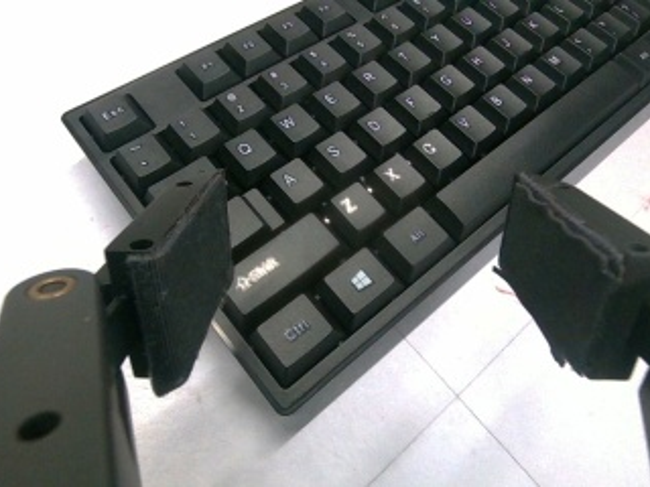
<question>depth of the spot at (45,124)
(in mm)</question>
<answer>The range from the camera to the spot at (45,124) is 172 millimeters.</answer>
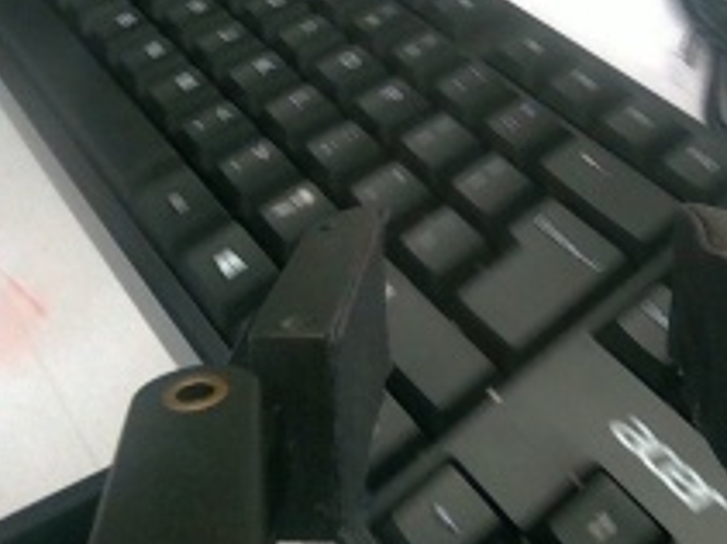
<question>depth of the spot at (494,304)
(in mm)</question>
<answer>The range from the camera to the spot at (494,304) is 151 millimeters.</answer>
